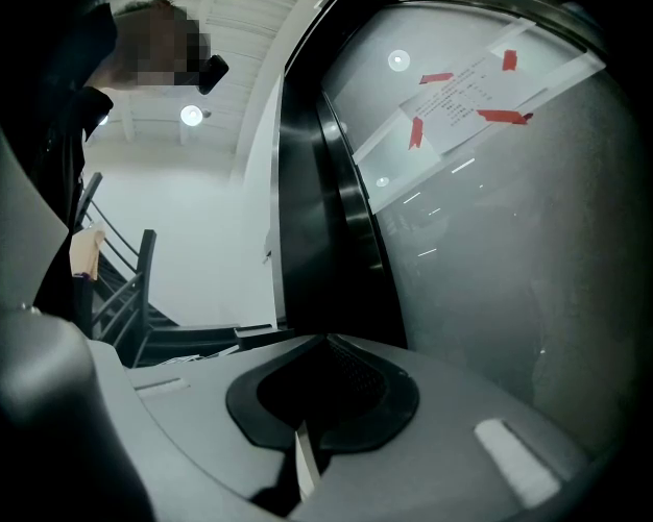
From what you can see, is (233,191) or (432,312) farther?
(233,191)

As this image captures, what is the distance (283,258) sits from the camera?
33.0 cm

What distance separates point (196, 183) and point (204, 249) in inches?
71.65

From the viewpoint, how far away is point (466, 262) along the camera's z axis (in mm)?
226

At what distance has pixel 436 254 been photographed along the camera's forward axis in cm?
27.5

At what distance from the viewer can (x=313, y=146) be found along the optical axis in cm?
52.7

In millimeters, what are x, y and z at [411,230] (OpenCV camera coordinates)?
(188, -66, 320)

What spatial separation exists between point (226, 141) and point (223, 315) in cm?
477.5

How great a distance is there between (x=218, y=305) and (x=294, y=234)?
10.699 ft

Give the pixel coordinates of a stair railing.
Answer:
(123, 292)

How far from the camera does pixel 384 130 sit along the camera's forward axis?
0.355m

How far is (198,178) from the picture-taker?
120.11 inches

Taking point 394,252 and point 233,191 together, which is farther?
point 233,191

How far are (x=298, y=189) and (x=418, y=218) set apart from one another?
1.052 feet

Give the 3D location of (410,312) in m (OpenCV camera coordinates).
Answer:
(0.186, 0.114, 0.318)

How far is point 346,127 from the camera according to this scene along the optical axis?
0.491 m

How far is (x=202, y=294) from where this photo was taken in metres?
2.608

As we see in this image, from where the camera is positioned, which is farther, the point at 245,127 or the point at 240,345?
the point at 245,127
